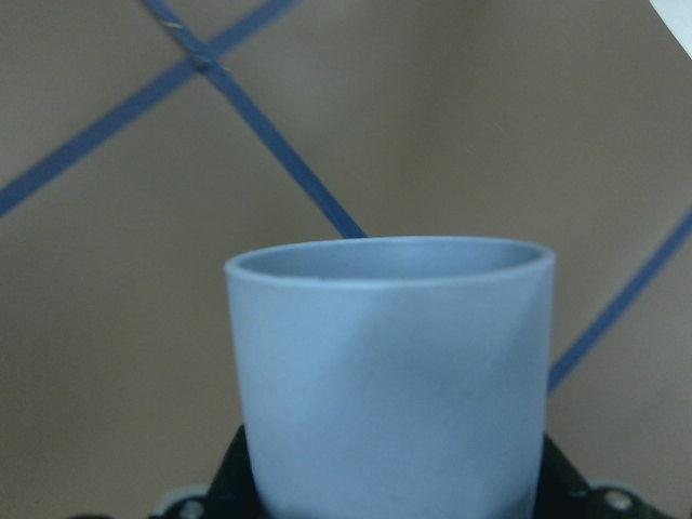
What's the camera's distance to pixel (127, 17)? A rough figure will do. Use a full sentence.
In this image, the depth of pixel (127, 17) is roughly 10 in.
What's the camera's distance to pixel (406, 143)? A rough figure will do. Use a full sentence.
In this image, the depth of pixel (406, 143) is roughly 11 in.
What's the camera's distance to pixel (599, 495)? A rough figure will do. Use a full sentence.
In this image, the depth of pixel (599, 495) is roughly 4 in.
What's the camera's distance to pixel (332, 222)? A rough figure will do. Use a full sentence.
In this image, the depth of pixel (332, 222) is roughly 10 in.
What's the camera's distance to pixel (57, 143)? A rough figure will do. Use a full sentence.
In this image, the depth of pixel (57, 143) is roughly 9 in.
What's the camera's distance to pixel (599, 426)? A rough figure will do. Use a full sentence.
In this image, the depth of pixel (599, 426) is roughly 12 in.
